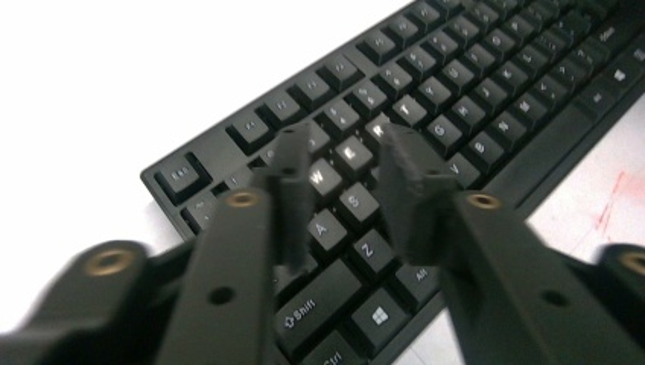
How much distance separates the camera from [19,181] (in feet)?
0.520

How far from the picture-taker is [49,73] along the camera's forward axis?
18.5cm

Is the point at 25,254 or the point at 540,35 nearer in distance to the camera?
the point at 25,254

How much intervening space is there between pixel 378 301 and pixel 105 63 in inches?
7.77

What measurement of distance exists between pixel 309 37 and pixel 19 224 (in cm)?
18.1

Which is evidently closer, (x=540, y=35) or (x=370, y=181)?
(x=370, y=181)

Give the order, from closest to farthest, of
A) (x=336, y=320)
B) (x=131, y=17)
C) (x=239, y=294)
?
(x=239, y=294) < (x=336, y=320) < (x=131, y=17)

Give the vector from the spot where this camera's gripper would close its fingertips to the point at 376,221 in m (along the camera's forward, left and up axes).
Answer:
(0.035, -0.019, -0.021)

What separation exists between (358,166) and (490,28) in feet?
0.408

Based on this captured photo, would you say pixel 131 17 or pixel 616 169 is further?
pixel 131 17

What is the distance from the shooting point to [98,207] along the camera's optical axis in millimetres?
155

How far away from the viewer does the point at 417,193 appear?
8.0 centimetres

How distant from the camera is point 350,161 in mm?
149

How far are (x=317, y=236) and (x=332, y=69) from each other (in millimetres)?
87

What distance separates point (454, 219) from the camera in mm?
77

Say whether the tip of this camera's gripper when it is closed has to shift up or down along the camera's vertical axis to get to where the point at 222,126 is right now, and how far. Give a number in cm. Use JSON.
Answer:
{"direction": "up", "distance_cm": 2.2}

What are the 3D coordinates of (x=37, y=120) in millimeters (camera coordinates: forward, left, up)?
(172, 150, 32)

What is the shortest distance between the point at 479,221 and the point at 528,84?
0.146 m

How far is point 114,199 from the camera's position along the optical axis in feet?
0.516

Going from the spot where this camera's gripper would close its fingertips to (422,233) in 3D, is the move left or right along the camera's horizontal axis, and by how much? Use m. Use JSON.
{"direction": "right", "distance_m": 0.020}

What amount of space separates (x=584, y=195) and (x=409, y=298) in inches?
4.63

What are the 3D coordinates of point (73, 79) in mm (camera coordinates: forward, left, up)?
(184, 140, 58)

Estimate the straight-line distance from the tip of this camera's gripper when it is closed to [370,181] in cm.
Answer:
4.4

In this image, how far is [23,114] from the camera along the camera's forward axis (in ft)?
0.569

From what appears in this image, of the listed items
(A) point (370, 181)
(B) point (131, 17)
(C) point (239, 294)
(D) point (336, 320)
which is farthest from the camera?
(B) point (131, 17)

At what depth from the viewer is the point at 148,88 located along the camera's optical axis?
0.604 feet

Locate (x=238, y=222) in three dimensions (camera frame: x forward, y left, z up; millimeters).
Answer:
(71, 18, -9)
